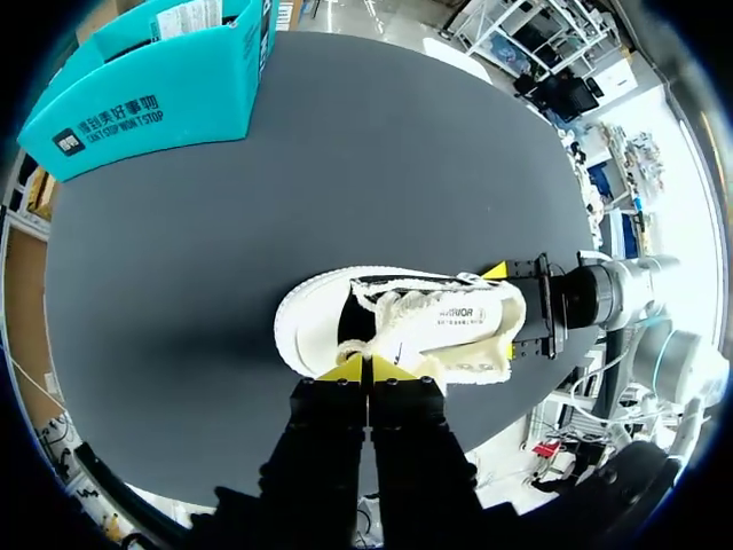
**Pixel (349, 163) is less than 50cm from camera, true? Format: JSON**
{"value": true}

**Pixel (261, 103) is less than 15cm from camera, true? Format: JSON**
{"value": false}

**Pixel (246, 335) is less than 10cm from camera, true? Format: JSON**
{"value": false}

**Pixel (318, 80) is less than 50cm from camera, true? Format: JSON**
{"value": true}

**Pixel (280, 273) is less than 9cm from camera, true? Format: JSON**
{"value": false}

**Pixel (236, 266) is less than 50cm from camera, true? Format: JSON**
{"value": true}

